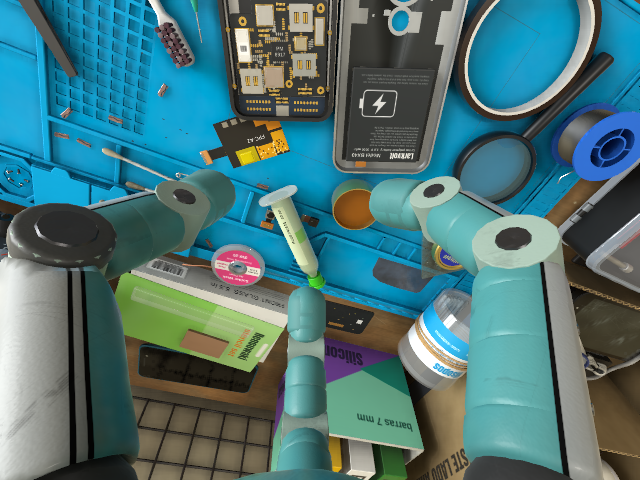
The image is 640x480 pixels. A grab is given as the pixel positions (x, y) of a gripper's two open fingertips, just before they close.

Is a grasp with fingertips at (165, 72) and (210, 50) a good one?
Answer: Yes

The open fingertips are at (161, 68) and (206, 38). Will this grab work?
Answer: Yes

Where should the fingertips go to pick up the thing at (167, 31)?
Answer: [[157, 56], [198, 31]]

